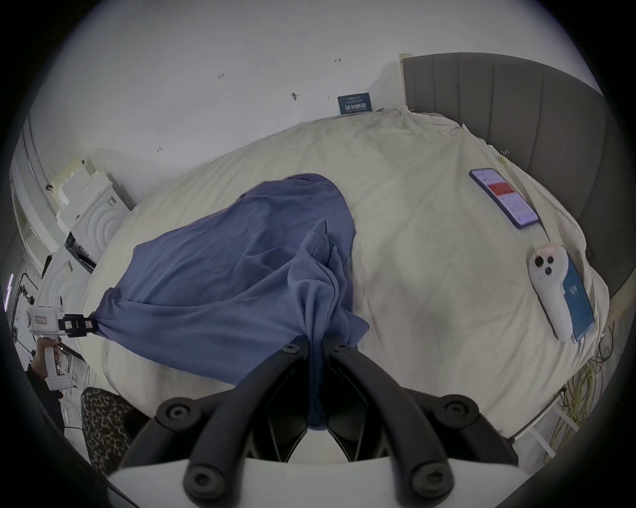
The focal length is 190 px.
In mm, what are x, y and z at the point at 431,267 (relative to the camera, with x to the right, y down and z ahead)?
(138, 16, 202)

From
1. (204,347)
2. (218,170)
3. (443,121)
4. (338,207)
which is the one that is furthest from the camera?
(218,170)

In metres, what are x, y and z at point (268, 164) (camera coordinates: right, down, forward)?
(-0.153, -0.274, 0.520)

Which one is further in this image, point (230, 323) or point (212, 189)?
point (212, 189)

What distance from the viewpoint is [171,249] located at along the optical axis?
331 mm

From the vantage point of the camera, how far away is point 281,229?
287mm

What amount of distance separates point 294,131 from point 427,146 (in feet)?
2.066

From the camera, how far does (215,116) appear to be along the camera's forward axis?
793 mm

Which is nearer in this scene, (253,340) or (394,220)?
(253,340)

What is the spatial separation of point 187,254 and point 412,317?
1.231 feet

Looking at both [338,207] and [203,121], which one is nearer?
[338,207]

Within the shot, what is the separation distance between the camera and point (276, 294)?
207 millimetres

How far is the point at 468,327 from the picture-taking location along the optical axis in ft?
0.484

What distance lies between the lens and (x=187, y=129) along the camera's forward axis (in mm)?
811

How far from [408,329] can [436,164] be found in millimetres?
342

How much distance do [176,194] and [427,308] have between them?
3.154ft

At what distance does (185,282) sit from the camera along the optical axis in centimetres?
25.8

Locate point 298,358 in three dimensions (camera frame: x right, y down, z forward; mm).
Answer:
(-9, 48, 77)

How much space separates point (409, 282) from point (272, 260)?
176 mm

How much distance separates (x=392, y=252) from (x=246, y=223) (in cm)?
24.3

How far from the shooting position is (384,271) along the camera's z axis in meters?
0.219

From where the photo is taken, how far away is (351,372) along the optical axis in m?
0.066

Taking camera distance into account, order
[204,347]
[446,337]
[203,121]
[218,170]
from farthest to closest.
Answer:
[203,121], [218,170], [204,347], [446,337]
